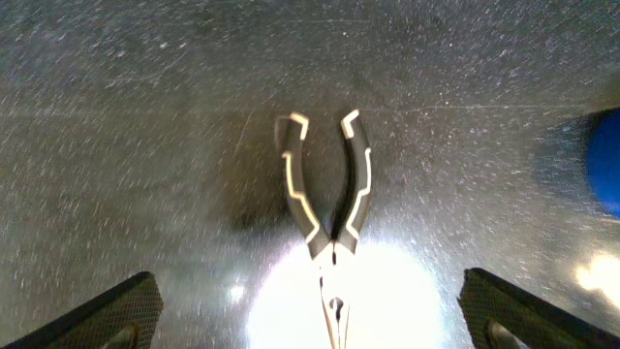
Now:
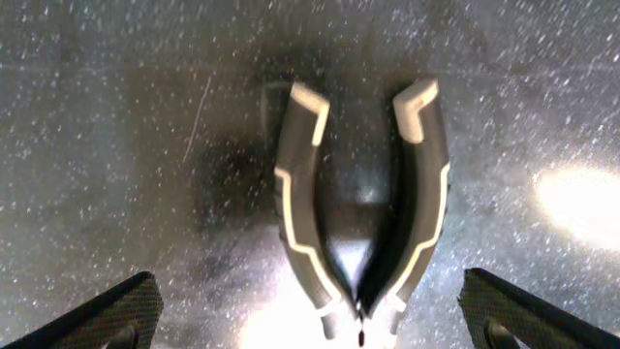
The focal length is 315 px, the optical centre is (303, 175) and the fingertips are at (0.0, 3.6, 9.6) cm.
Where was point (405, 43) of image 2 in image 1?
[344, 96]
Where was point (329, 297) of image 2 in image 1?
[312, 226]
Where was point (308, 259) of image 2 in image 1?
[300, 202]
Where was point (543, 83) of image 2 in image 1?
[415, 114]
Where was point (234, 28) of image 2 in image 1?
[263, 92]
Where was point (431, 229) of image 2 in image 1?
[365, 182]
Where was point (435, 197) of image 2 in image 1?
[364, 165]
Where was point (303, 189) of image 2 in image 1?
[297, 161]
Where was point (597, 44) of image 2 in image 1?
[436, 96]
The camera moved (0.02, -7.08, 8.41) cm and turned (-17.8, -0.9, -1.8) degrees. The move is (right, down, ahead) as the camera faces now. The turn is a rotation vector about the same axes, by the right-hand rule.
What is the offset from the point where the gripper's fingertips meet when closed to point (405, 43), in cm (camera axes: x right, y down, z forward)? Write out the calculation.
Same point in image 1: (344, 96)
Lens distortion: small
Without the rotation = (344, 96) rotated by (17.8, 0.9, 1.8) degrees = (360, -20)
Parallax in y = -20 - 43 = -63 px
Pixels from centre = -20 - 175 = -195 px
Depth = (focal length * move down - pixels from centre * move ahead) / parallax = (315 * (-7.08) - (-195) * 8.41) / (-63) = (-2230.2 - (-1639.95)) / (-63) = -590.25 / (-63) = 9.4 cm
Right of the camera = (x - centre x) * depth / focal length = (405 - 303) * 9.4 / 315 = 3.0 cm
Down from the camera = (y - centre y) * depth / focal length = (43 - 175) * 9.4 / 315 = -3.9 cm
From the fingertips = (right, down, depth) - fingertips = (3.0, -3.9, 9.4) - (0.0, 3.6, 9.6) = (3.0, -7.5, -0.2) cm
If I closed now, would that point be between the fingertips? no
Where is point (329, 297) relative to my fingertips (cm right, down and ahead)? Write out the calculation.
Same point in image 1: (312, 226)
Lens distortion: small
Without the rotation = (312, 226) rotated by (17.8, 0.9, 1.8) degrees = (317, 128)
Parallax in y = 128 - 297 = -169 px
Pixels from centre = 128 - 175 = -47 px
Depth = (focal length * move down - pixels from centre * move ahead) / parallax = (315 * (-7.08) - (-47) * 8.41) / (-169) = (-2230.2 - (-395.27)) / (-169) = -1834.93 / (-169) = 10.9 cm
Right of the camera = (x - centre x) * depth / focal length = (329 - 303) * 10.9 / 315 = 0.9 cm
Down from the camera = (y - centre y) * depth / focal length = (297 - 175) * 10.9 / 315 = 4.2 cm
From the fingertips = (right, down, depth) - fingertips = (0.9, 4.2, 10.9) - (0.0, 3.6, 9.6) = (0.9, 0.6, 1.3) cm
If I closed now, would that point be between the fingertips? maybe
